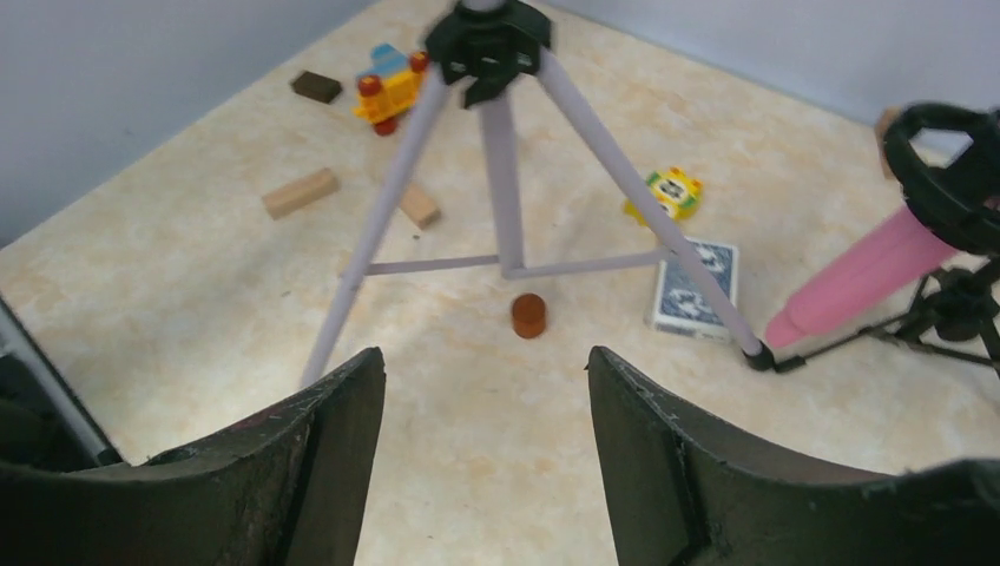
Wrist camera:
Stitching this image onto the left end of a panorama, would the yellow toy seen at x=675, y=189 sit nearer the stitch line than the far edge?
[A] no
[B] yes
[B]
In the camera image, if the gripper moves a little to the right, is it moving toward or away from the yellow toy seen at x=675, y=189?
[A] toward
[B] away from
[A]
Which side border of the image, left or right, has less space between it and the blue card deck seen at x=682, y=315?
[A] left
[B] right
[B]
